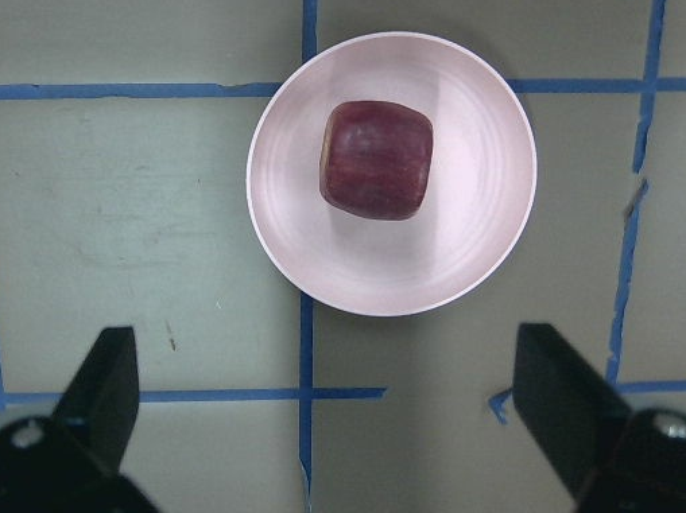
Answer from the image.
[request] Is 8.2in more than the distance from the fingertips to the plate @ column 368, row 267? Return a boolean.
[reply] false
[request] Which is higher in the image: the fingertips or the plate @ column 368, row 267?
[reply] the plate @ column 368, row 267
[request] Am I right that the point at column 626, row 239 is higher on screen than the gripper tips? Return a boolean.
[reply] true
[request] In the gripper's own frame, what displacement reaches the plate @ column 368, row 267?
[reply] right: 1.8in; down: 3.1in; forward: 11.3in
